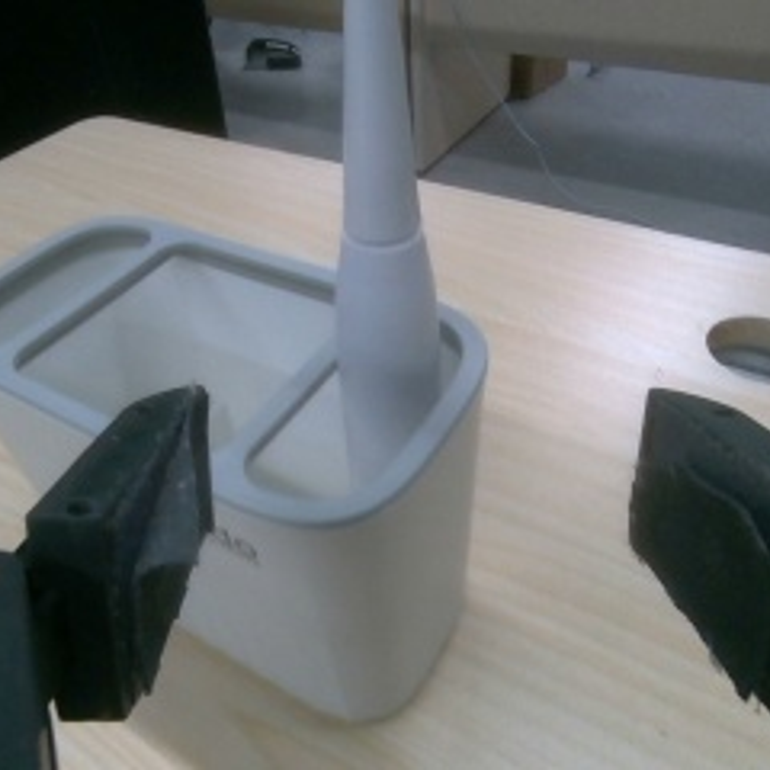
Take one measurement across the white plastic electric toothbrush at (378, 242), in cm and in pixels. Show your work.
Real size ≈ 1.6 cm
Opposite edges: (344, 242), (425, 242)
Size in the image = 425 - 344 = 81 px
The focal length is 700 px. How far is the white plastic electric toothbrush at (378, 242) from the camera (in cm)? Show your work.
Distance = focal length · real size / size in the image = 700 · 1.6 / 81 = 13.8 cm
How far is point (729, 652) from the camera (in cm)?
7.8
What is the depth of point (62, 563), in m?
0.067
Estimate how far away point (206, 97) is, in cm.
148.0
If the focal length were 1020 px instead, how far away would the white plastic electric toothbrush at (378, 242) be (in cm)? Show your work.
Distance = focal length · real size / size in the image = 1020 · 1.6 / 81 = 20.1 cm
